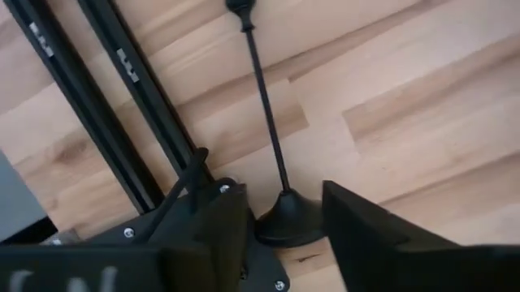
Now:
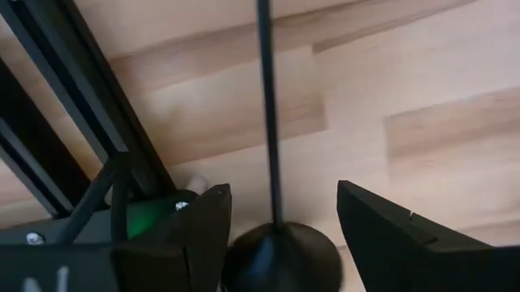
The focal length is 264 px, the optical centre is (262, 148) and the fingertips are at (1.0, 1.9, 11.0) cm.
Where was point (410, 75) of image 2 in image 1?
[350, 83]
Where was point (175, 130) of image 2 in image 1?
[215, 144]
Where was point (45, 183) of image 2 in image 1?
[140, 193]
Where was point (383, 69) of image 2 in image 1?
[333, 83]
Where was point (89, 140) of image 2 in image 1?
[170, 158]
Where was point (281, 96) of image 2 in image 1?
[275, 112]
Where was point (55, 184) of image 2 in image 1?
[148, 191]
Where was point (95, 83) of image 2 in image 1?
[170, 119]
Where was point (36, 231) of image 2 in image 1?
[131, 226]
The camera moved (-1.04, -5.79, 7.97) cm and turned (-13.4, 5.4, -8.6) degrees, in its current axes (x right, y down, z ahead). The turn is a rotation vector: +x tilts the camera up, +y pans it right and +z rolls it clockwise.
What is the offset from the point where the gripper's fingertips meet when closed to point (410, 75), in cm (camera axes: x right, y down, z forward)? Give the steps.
In image 1: (350, 83)
Lens distortion: small
Without the rotation = (350, 83) rotated by (13.4, -5.4, 8.6) degrees = (343, 29)
Parallax in x = 343 − 410 = -67 px
Pixels from centre = 343 − 262 = 81 px
Depth = (focal length × move right − pixels from centre × move ahead) ÷ parallax = (264 × (-1.04) − 81 × 7.97) ÷ (-67) = (-274.56 − 645.57) ÷ (-67) = -920.13 ÷ (-67) = 13.7 cm
Right of the camera ≈ 7.8 cm
Down from the camera ≈ -3.9 cm
From the fingertips = (right, down, depth) − fingertips = (7.8, -3.9, 13.7) − (1.0, 1.9, 11.0) = (6.8, -5.8, 2.7) cm
Would the fingertips close on that exact spot? no
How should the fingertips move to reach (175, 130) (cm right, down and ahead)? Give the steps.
In image 1: (215, 144)
Lens distortion: small
Without the rotation = (215, 144) rotated by (13.4, -5.4, 8.6) degrees = (193, 71)
Parallax in y = 71 − 130 = -59 px
Pixels from centre = 71 − 148 = -77 px
Depth = (focal length × move down − pixels from centre × move ahead) ÷ parallax = (264 × (-5.79) − (-77) × 7.97) ÷ (-59) = (-1528.56 − (-613.69)) ÷ (-59) = -914.87 ÷ (-59) = 15.5 cm
Right of the camera = (x − centre x) × depth ÷ focal length = (175 − 262) × 15.5 ÷ 264 = -5.1 cm
Down from the camera = (y − centre y) × depth ÷ focal length = (130 − 148) × 15.5 ÷ 264 = -1.1 cm
From the fingertips = (right, down, depth) − fingertips = (-5.1, -1.1, 15.5) − (1.0, 1.9, 11.0) = (-6.1, -3.0, 4.5) cm
Would the fingertips close on that exact spot? no
